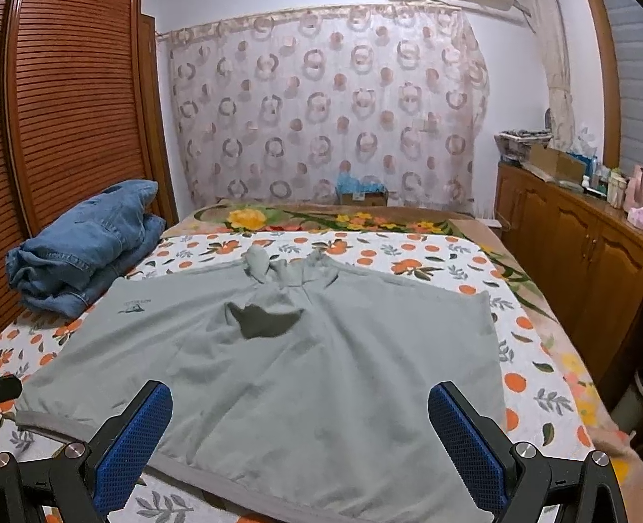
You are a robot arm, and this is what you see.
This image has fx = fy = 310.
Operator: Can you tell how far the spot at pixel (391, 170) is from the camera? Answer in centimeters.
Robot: About 198.7 centimeters.
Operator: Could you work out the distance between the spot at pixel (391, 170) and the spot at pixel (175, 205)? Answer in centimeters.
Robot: About 152.6 centimeters.
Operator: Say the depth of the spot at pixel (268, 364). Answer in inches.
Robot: About 8.4 inches.
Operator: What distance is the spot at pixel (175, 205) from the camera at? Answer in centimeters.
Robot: About 208.6 centimeters.
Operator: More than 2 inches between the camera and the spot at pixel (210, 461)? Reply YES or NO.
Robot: YES.
